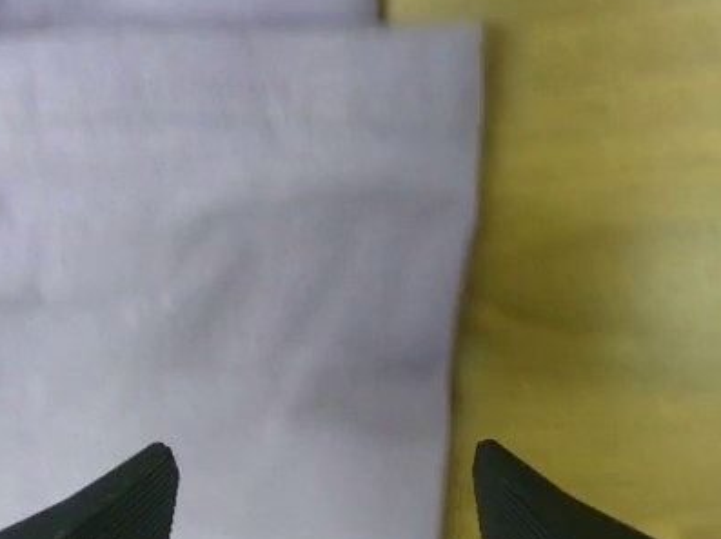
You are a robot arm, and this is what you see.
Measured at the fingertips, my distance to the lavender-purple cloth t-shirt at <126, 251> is 8.4 cm.
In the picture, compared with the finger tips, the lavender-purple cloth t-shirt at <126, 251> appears higher.
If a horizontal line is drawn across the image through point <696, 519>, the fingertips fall above it.
